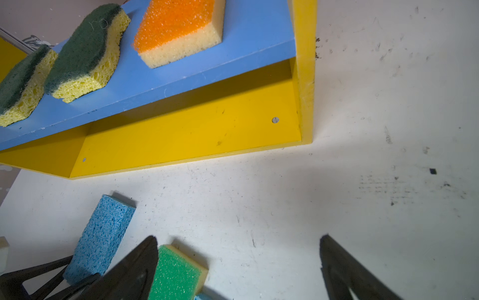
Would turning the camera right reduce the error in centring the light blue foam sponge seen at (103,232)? no
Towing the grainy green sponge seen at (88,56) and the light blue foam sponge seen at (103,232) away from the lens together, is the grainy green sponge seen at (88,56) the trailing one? yes
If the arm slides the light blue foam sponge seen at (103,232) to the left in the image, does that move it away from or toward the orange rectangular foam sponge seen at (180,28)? away from
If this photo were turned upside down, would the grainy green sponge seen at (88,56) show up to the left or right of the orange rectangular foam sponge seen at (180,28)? right
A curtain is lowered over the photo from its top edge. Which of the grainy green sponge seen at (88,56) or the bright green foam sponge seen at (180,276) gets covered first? the grainy green sponge
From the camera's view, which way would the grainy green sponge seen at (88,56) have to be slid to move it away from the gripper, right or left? left
